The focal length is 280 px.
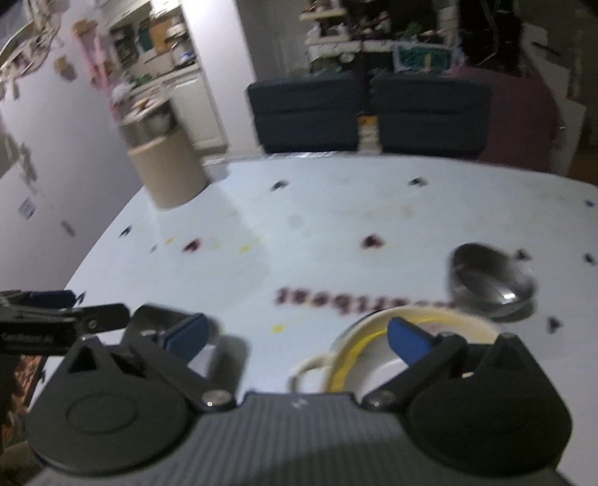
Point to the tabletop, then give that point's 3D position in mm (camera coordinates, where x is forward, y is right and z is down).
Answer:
(318, 224), at (426, 27, -47)

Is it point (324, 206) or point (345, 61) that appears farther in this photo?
point (345, 61)

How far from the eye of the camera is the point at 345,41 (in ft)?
4.951

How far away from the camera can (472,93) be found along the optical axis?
617 millimetres

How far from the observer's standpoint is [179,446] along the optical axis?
1.61 inches

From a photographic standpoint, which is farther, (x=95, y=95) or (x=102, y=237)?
(x=95, y=95)

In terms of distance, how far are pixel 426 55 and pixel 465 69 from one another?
0.959 ft

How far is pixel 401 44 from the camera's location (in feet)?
4.465

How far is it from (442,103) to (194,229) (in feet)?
2.542

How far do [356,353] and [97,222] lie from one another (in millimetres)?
1129

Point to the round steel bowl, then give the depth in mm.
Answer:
(490,282), 287 mm

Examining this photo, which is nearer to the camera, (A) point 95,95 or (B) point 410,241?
(B) point 410,241

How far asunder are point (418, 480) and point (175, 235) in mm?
518

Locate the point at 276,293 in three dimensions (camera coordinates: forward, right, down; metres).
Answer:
(0.355, -0.032, 0.049)

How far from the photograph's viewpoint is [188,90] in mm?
2017

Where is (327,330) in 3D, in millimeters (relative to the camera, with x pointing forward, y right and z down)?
(308, 30, 85)

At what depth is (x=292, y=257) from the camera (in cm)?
39.2

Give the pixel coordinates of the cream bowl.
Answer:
[370,363]

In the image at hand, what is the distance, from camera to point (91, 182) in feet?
2.765

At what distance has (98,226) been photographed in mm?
910
